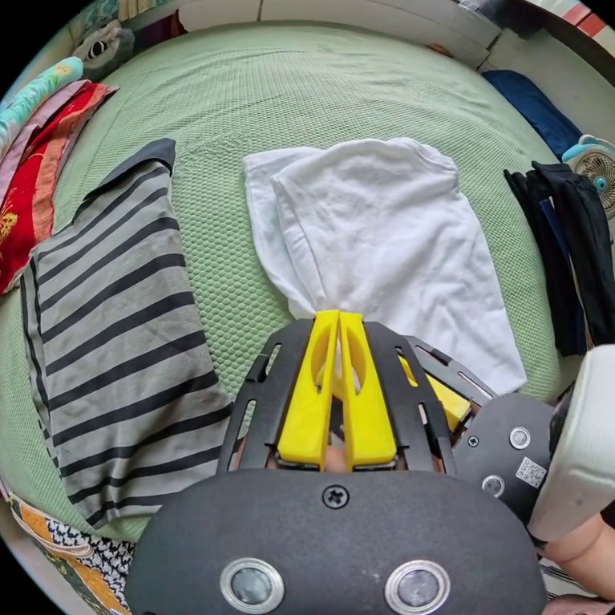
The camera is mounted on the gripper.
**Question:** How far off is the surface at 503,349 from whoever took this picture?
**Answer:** 0.229m

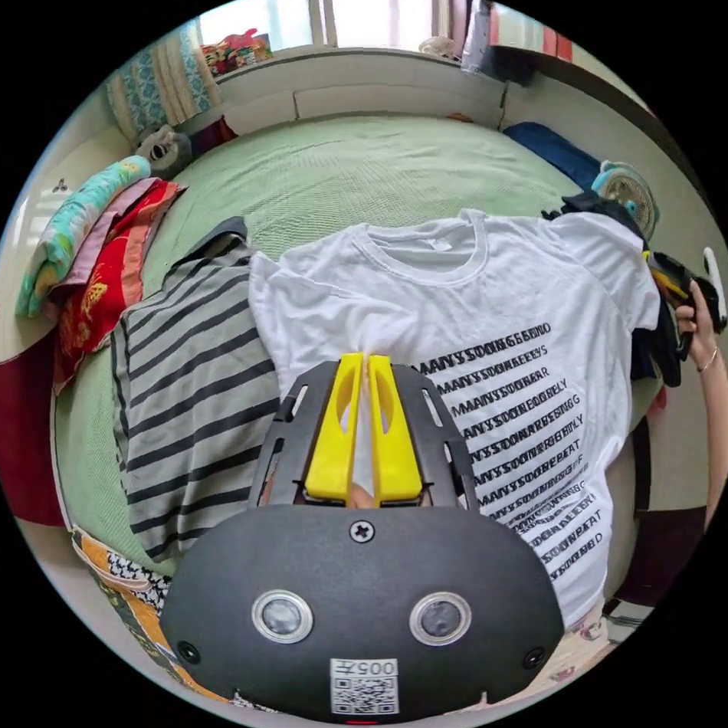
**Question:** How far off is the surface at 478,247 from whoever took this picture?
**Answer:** 0.269m

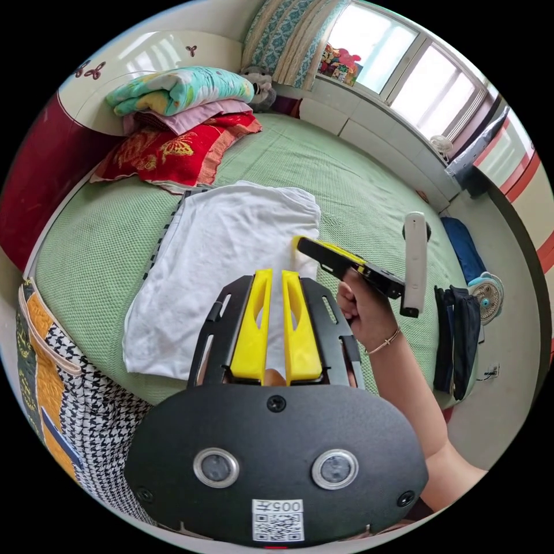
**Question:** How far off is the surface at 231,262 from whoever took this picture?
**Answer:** 0.257m

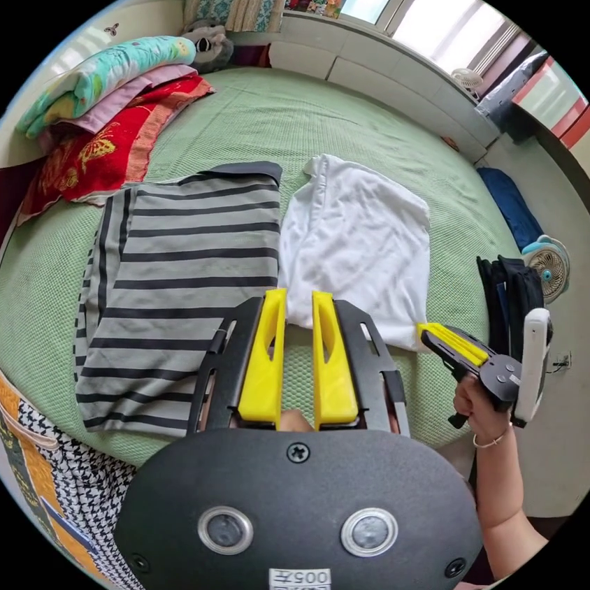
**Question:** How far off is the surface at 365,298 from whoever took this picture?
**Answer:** 0.289m

